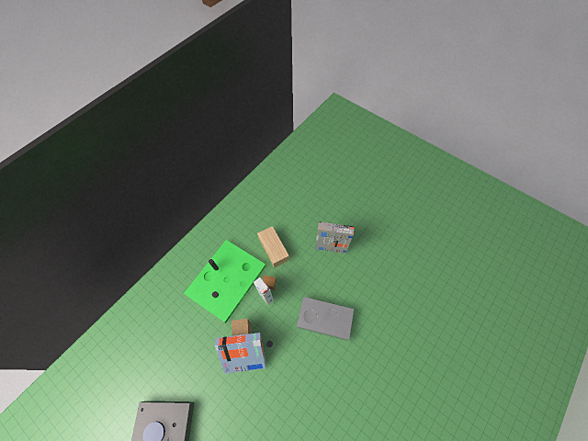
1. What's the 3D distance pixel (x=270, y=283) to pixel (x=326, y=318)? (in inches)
8 inches.
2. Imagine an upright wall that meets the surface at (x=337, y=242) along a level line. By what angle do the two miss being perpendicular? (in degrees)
90 deg.
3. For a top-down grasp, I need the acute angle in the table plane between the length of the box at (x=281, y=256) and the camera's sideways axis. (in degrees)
62 deg.
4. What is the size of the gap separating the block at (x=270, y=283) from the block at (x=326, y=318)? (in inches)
4 inches.
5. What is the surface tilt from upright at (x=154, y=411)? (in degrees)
90 deg.
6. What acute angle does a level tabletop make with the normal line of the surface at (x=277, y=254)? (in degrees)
90 deg.
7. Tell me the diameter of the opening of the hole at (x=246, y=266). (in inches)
1 inch.
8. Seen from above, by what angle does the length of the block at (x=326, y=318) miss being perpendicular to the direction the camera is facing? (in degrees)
14 deg.
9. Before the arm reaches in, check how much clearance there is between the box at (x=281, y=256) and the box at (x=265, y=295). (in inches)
3 inches.
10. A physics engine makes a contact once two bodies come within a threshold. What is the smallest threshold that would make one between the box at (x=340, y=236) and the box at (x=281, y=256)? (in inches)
4 inches.
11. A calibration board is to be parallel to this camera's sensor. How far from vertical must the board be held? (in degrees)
63 deg.
